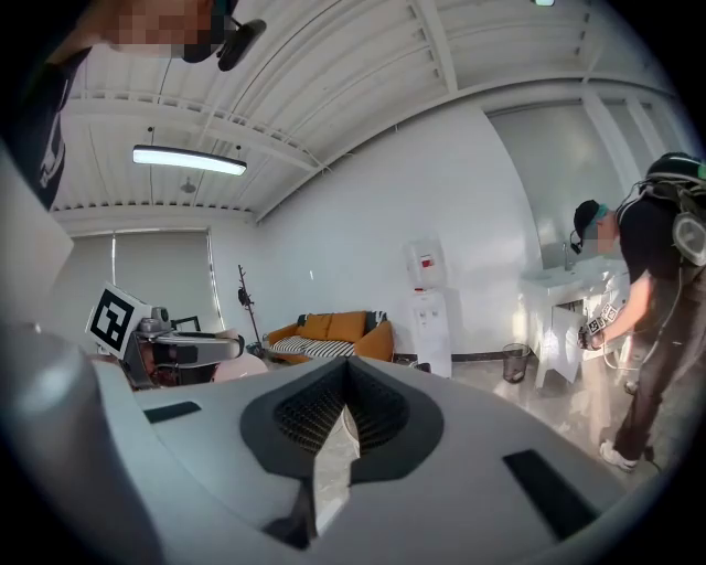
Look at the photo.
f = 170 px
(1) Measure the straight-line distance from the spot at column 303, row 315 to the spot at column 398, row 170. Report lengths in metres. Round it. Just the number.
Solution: 2.5
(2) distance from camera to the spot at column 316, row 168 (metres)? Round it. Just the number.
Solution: 2.0
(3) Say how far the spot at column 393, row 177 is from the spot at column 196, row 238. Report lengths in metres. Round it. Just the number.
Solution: 3.3
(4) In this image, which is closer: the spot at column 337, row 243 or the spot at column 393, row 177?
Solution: spot at column 393, row 177
